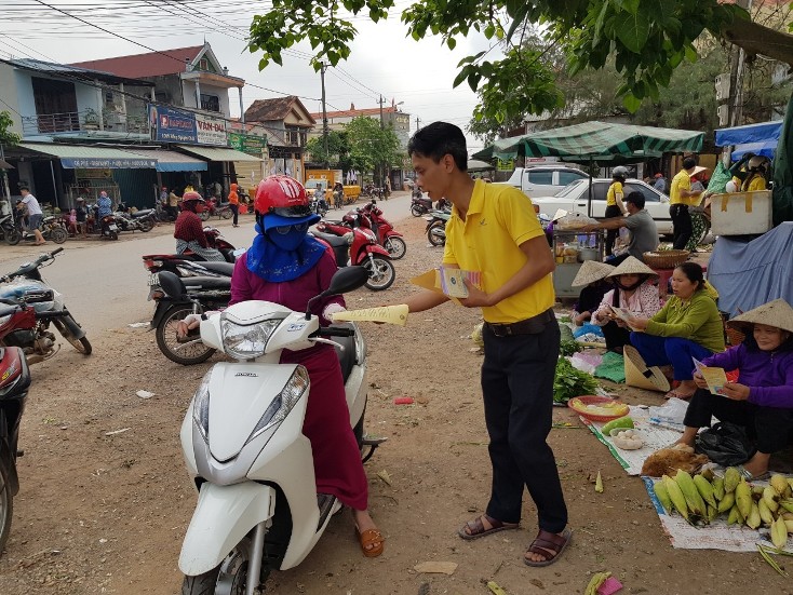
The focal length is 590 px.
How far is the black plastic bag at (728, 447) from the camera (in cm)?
344.7
